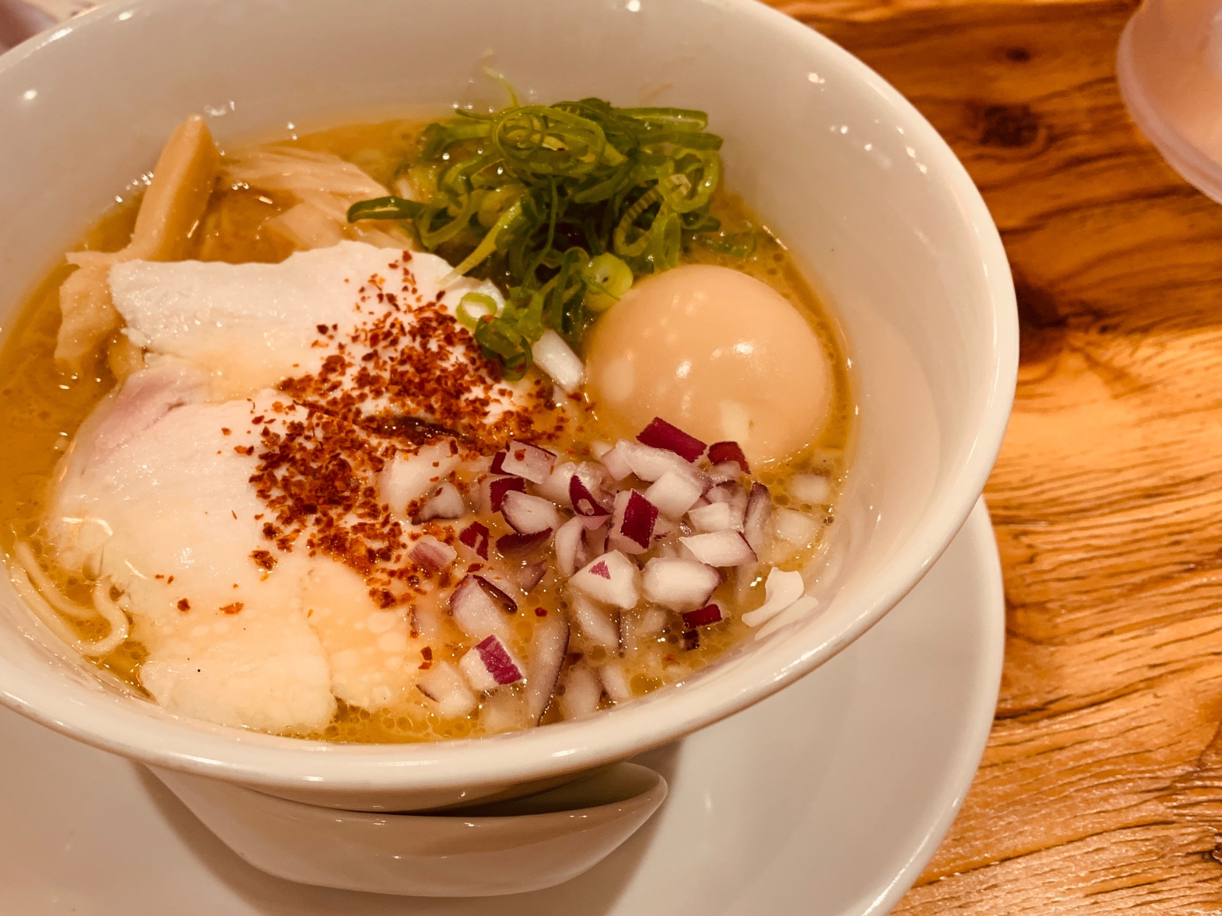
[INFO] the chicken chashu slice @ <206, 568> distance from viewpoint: 25 cm
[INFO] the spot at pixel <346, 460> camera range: 26 cm
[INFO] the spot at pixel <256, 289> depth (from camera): 28 cm
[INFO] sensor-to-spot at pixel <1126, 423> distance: 30 cm
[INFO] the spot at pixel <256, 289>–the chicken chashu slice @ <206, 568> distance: 7 cm
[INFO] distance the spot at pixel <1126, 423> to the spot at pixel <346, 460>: 18 cm
